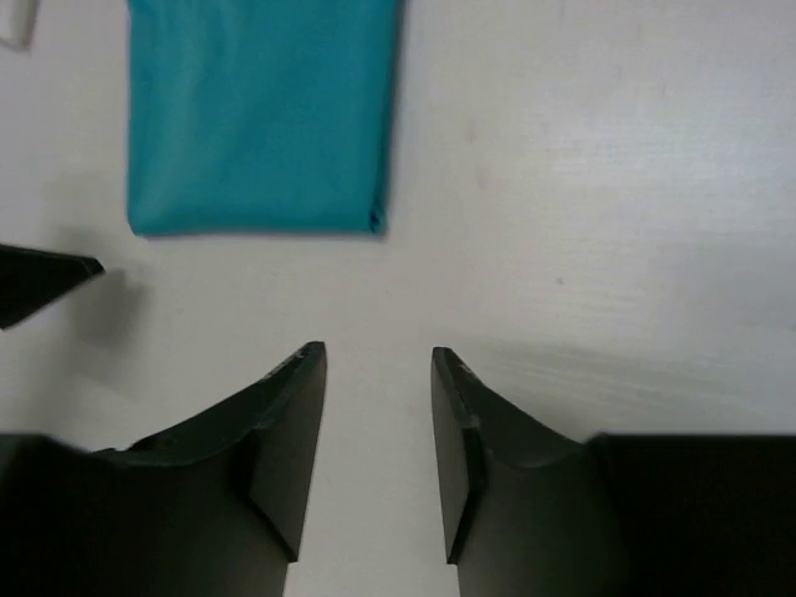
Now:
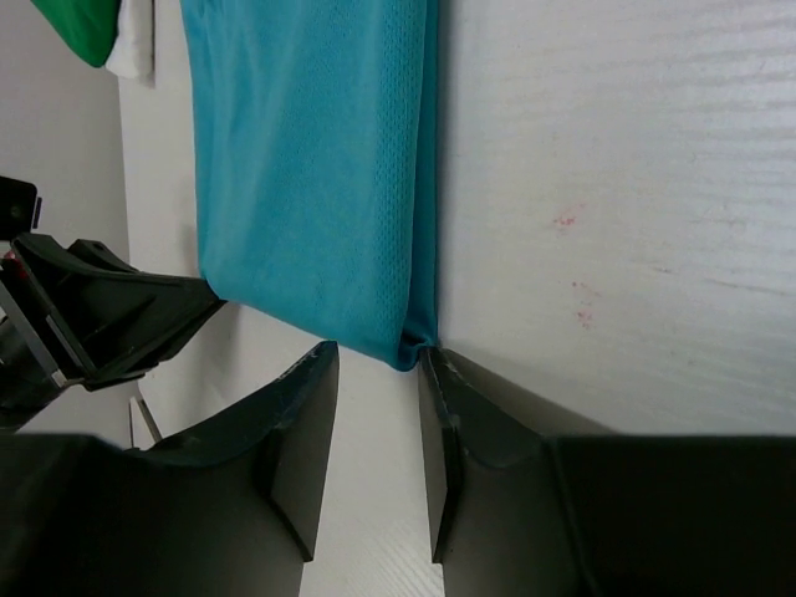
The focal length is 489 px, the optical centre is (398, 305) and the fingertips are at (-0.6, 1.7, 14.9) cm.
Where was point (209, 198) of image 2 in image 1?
[145, 150]
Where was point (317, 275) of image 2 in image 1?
[295, 185]
